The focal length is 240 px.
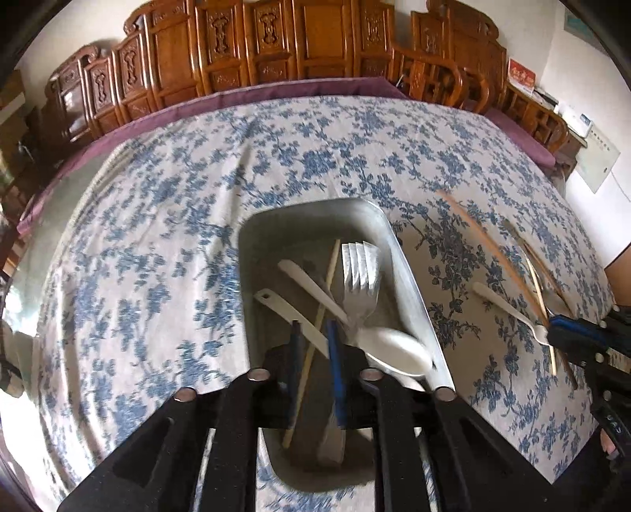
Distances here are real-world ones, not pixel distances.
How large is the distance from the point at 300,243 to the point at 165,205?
0.20 metres

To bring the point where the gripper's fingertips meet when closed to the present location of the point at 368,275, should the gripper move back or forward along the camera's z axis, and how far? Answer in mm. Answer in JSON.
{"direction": "forward", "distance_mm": 61}

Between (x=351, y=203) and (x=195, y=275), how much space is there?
0.540 feet

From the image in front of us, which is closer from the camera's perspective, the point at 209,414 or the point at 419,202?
the point at 209,414

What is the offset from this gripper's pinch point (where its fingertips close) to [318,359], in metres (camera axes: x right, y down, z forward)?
(0.003, 0.037, 0.052)

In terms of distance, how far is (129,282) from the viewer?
217 mm

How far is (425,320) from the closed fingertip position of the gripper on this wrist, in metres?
0.08

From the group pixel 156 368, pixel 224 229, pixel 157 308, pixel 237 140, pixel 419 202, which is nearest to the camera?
pixel 156 368

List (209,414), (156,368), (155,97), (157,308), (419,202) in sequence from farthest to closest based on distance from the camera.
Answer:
1. (155,97)
2. (419,202)
3. (157,308)
4. (156,368)
5. (209,414)

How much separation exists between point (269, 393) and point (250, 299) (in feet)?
0.36

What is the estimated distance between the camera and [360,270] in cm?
19.6

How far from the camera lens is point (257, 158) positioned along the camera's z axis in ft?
1.05

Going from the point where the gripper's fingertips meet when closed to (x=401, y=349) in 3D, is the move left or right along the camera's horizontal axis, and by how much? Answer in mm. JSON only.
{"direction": "right", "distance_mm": 65}

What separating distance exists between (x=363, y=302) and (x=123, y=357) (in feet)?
0.78

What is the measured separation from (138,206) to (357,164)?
0.33 meters

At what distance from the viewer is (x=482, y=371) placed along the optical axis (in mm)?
170

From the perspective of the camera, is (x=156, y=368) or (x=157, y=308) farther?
(x=157, y=308)

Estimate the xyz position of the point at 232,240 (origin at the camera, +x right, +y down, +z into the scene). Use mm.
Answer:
(-87, -29, 244)

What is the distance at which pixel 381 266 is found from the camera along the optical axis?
0.21m

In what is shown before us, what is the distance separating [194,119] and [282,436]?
588mm

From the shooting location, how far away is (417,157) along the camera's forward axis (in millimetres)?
329

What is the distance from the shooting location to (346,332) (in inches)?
7.36

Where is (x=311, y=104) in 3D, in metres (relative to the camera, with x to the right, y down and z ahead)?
(-0.007, -0.346, 0.429)

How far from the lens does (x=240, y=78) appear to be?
0.81 metres

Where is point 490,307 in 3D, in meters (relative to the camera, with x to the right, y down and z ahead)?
(0.183, 0.041, 0.203)

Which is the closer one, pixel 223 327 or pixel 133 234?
pixel 223 327

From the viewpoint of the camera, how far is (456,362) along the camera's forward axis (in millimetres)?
177
